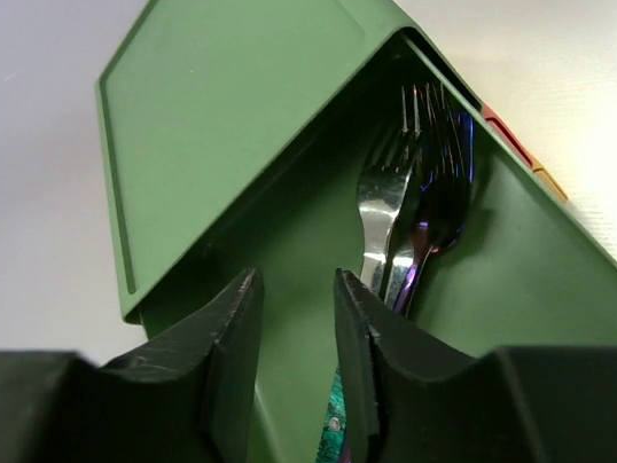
**What's the distance from my viewpoint to the silver fork at column 381, row 189?**
0.200 m

**In terms of distance to the camera, which is greater: pixel column 278, row 261 or pixel column 509, row 172?**
pixel column 278, row 261

**How far away does the dark purple fork at column 440, row 199 sit from the point where this was shot?**
0.195 m

